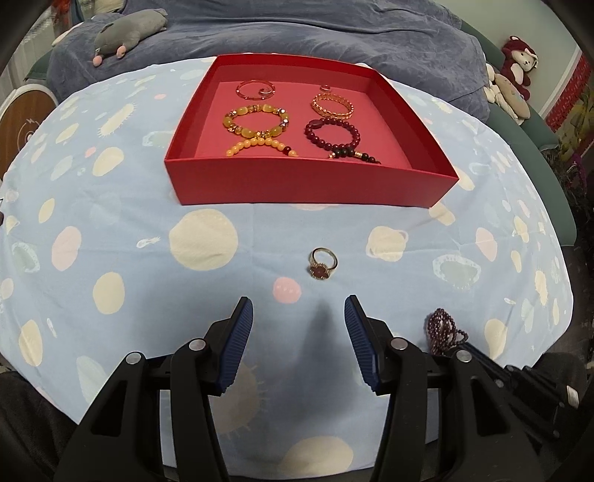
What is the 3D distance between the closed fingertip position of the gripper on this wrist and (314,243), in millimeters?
52

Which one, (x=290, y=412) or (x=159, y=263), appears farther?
(x=159, y=263)

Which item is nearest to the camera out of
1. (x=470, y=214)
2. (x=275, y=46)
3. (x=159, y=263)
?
(x=159, y=263)

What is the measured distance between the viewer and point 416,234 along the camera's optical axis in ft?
0.619

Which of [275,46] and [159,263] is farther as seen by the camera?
[275,46]

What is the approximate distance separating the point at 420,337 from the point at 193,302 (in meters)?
0.166

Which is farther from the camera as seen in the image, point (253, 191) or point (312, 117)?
point (312, 117)

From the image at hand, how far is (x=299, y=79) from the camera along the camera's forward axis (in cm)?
28.1

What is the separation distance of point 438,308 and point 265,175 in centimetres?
16.9

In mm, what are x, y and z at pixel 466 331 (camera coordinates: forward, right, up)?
(152, 152, -81)

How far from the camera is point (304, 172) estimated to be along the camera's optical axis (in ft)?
0.491

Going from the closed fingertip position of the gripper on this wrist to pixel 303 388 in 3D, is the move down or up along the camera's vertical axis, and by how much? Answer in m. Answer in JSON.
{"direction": "down", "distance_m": 0.058}

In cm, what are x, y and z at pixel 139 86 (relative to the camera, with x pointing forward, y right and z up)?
(25.4, -27.4, 26.7)

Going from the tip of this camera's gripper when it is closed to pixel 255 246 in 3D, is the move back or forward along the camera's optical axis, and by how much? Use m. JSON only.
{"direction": "forward", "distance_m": 0.030}

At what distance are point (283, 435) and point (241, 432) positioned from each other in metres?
0.026

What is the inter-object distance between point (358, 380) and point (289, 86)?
35.5cm

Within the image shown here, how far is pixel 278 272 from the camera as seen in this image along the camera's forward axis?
155 mm

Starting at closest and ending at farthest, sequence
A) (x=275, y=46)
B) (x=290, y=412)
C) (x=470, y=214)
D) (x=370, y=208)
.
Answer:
1. (x=290, y=412)
2. (x=370, y=208)
3. (x=470, y=214)
4. (x=275, y=46)

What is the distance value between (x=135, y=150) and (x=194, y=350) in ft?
0.737

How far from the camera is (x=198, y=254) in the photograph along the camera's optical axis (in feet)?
0.495

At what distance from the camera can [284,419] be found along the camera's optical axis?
110 millimetres

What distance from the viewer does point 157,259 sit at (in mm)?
143

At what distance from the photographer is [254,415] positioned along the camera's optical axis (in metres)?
0.108

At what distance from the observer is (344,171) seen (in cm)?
15.1

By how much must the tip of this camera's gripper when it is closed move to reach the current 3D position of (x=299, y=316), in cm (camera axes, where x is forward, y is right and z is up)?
(1.3, 0.1, -1.4)

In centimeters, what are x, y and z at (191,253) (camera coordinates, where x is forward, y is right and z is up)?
(15.0, -7.6, -0.9)

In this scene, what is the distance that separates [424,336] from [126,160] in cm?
32.2
